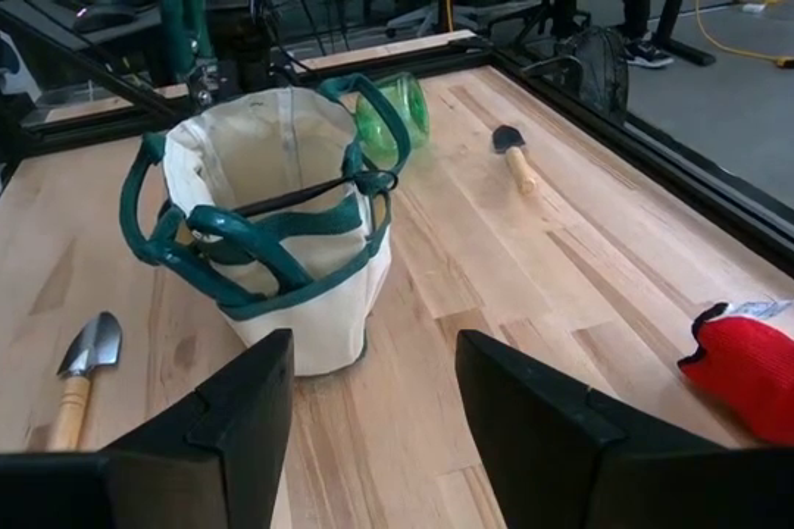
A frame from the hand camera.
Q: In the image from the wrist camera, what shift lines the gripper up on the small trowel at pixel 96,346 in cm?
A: left 21 centimeters, then down 14 centimeters
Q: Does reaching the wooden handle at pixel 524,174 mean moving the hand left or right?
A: right
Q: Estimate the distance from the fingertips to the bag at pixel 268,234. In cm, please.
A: 15 centimeters
